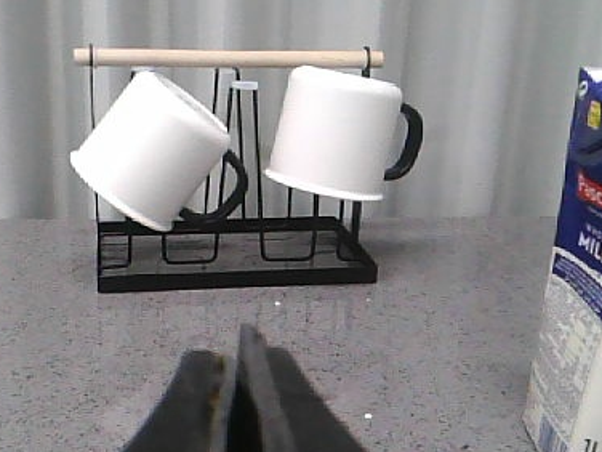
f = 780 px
Out of pixel 23,366 and pixel 583,93, which is closer in?
=> Pixel 583,93.
Out of pixel 151,66 and pixel 8,358, which is closer in?
=> Pixel 8,358.
Out of pixel 364,391 and pixel 290,252, which is closer in?
=> Pixel 364,391.
